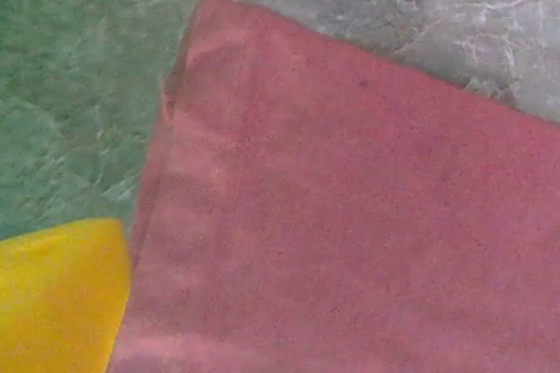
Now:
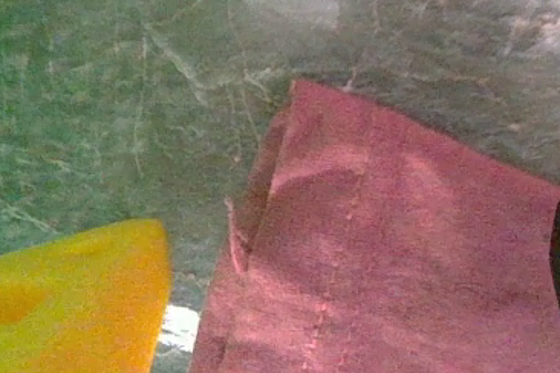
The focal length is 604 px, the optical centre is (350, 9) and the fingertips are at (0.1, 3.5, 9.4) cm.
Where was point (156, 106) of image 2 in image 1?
[114, 19]
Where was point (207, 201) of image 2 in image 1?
[147, 80]
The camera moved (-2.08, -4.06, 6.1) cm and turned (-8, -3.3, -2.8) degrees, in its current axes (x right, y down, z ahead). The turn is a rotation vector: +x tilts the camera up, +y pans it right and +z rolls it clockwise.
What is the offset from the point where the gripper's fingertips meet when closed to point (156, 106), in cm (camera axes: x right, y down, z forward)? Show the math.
In image 1: (114, 19)
Lens distortion: small
Corrected for the turn = (114, 19) rotated by (8, 3.3, 2.8) degrees = (153, -76)
Shift in y = -76 - 106 = -182 px
Pixels from centre = -76 - 9 = -85 px
Depth = (focal length · move down - pixels from centre · move ahead) / shift = (604 · (-4.06) - (-85) · 6.1) / (-182) = (-2452.24 - (-518.5)) / (-182) = -1933.74 / (-182) = 10.6 cm
Right of the camera = (x - centre x) · depth / focal length = (156 - 350) · 10.6 / 604 = -3.4 cm
Down from the camera = (y - centre y) · depth / focal length = (106 - 9) · 10.6 / 604 = 1.7 cm
Offset = (right, down, depth) - fingertips = (-3.4, 1.7, 10.6) - (0.1, 3.5, 9.4) = (-3.5, -1.8, 1.2) cm
If I closed now, would that point be between the fingertips? no
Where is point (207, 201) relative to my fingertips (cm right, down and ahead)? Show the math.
In image 1: (147, 80)
Lens distortion: small
Corrected for the turn = (147, 80) rotated by (8, 3.3, 2.8) degrees = (185, -14)
Shift in y = -14 - 201 = -215 px
Pixels from centre = -14 - 9 = -23 px
Depth = (focal length · move down - pixels from centre · move ahead) / shift = (604 · (-4.06) - (-23) · 6.1) / (-215) = (-2452.24 - (-140.3)) / (-215) = -2311.94 / (-215) = 10.8 cm
Right of the camera = (x - centre x) · depth / focal length = (207 - 350) · 10.8 / 604 = -2.6 cm
Down from the camera = (y - centre y) · depth / focal length = (201 - 9) · 10.8 / 604 = 3.4 cm
Offset = (right, down, depth) - fingertips = (-2.6, 3.4, 10.8) - (0.1, 3.5, 9.4) = (-2.7, -0.1, 1.4) cm
If I closed now, would that point be between the fingertips? maybe
